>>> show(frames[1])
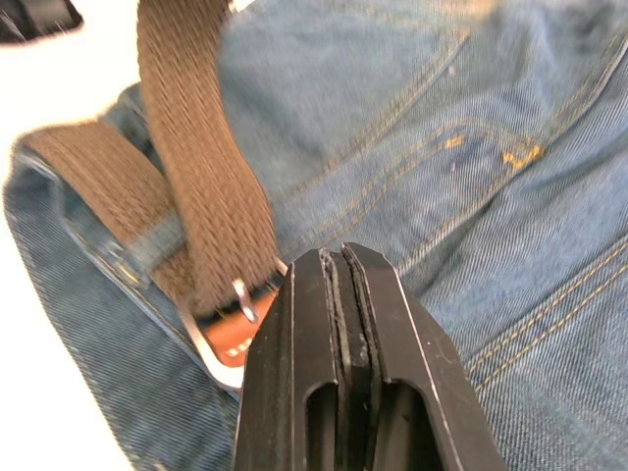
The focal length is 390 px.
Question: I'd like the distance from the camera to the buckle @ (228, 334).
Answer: 108mm

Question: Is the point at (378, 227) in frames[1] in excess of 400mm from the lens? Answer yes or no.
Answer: no

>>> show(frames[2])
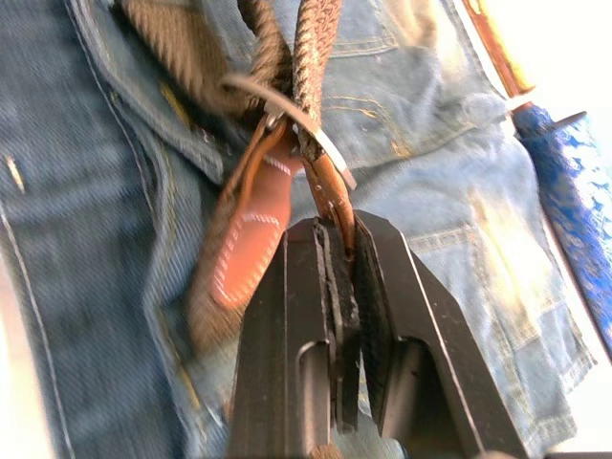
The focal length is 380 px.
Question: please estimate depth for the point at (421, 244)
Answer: 233mm

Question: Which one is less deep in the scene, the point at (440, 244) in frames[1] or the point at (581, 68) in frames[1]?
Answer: the point at (440, 244) in frames[1]

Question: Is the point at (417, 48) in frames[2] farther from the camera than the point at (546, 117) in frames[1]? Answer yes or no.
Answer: yes

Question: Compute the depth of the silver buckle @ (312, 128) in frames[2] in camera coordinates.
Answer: 83mm

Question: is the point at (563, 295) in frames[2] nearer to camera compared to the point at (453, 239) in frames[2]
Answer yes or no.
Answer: no

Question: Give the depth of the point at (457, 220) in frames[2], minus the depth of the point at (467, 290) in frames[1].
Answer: 124mm

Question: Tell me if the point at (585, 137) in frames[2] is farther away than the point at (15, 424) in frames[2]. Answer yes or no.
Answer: yes

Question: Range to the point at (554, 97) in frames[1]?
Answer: 190mm

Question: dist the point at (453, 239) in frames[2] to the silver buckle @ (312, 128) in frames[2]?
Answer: 204mm

